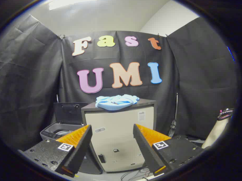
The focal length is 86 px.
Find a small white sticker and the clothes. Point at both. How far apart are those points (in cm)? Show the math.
Small white sticker: pixel (141, 116), depth ≈ 38.6 cm
Clothes: pixel (116, 102), depth ≈ 38.3 cm
Difference in the image plane ≈ 14.9 cm
Depth difference = 38.6 - 38.3 = 0.3 cm
Distance = sqrt(difference in the image plane^2 + depth difference^2) = sqrt(14.9^2 + 0.3^2) = 14.9 cm
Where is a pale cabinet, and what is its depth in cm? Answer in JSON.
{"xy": [118, 139], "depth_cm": 36.9}
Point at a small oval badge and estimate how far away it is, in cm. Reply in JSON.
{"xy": [100, 129], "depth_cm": 36.5}
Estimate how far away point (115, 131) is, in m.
0.370
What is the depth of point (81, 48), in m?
0.928
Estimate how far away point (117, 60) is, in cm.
93.3
